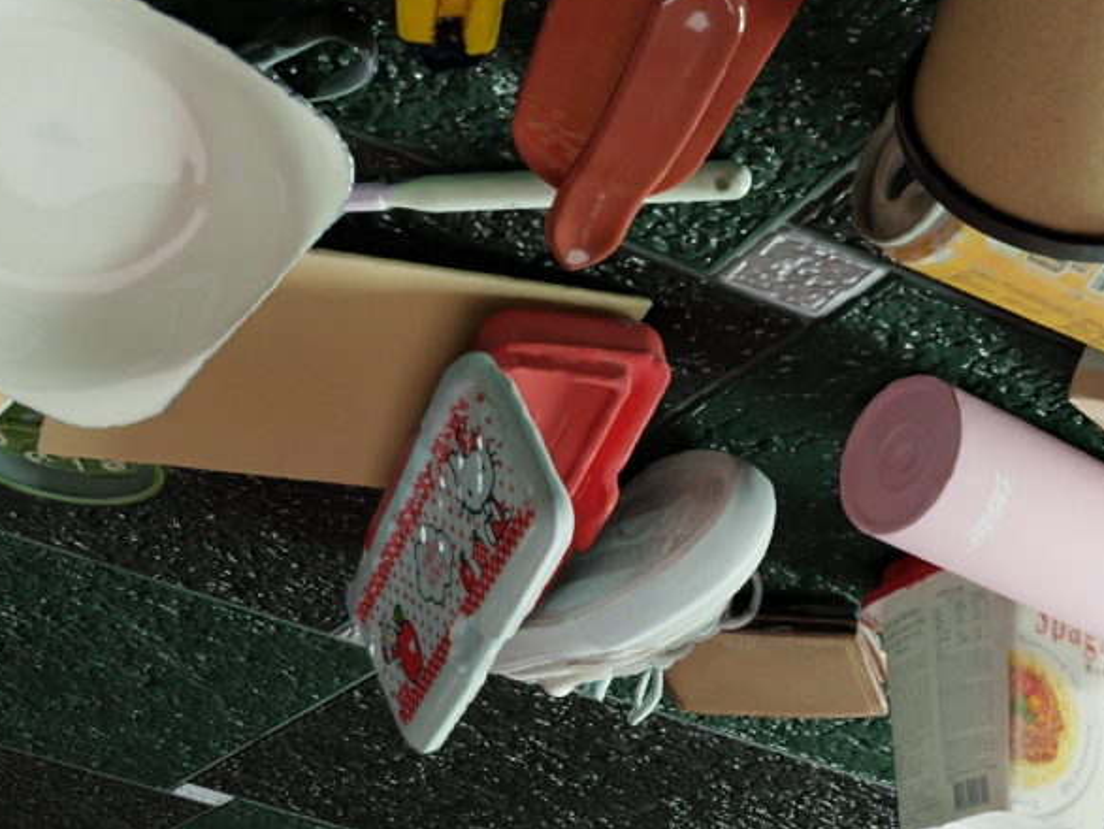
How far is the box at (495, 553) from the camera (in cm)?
67.4
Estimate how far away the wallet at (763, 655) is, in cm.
90.4
